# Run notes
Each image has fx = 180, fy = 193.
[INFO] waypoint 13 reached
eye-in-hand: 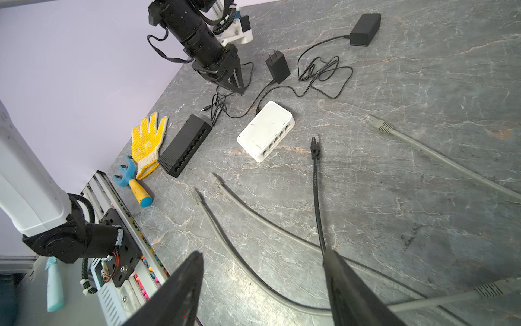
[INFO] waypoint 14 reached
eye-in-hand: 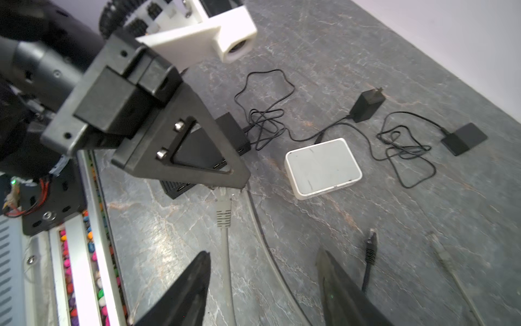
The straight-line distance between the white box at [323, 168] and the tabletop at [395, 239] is 13.5 cm.
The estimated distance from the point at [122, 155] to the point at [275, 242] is 20.5 cm.
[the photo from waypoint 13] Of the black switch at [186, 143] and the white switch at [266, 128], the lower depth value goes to the white switch.
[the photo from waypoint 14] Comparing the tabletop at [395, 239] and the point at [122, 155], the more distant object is the tabletop at [395, 239].
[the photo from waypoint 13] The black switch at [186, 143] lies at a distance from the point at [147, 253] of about 22.7 cm.
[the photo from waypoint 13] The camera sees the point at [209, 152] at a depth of 41.9 cm.
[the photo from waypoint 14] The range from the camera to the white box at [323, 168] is 27.6 cm.
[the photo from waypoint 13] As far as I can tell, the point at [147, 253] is 37.4 cm from the camera.
